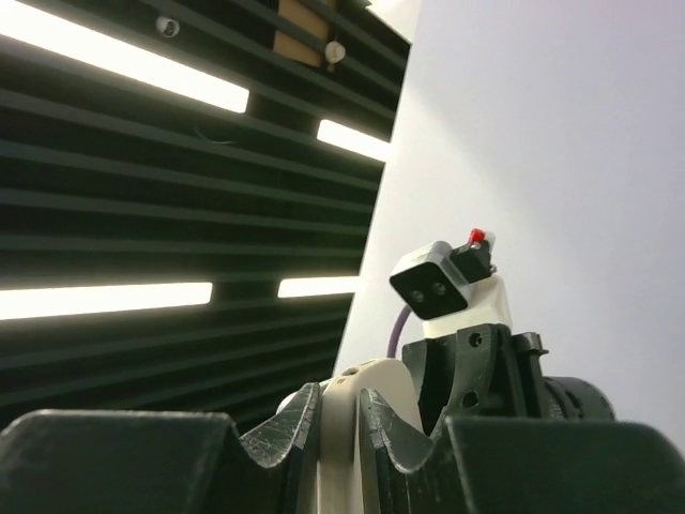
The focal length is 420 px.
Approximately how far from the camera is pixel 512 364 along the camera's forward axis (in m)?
0.231

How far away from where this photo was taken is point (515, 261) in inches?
22.85

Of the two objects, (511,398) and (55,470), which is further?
(511,398)

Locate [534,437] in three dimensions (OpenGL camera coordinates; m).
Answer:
(0.017, -0.016, -0.036)

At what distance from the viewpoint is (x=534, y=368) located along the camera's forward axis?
25.7cm

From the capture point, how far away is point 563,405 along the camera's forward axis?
0.289 meters

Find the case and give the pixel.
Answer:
(343, 439)

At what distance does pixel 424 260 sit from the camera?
0.268 meters

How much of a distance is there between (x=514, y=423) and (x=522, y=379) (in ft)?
0.810

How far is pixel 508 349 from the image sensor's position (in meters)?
0.235

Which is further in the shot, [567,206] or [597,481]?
[567,206]

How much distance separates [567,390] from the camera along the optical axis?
0.302m

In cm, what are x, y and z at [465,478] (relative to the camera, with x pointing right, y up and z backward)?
(1.0, -1.8, -3.4)

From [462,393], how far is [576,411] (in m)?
0.147

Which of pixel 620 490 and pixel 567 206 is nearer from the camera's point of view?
pixel 620 490

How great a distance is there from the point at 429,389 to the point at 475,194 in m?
0.455

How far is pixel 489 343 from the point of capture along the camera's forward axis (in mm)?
222

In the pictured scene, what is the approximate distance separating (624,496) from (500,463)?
0.012 meters
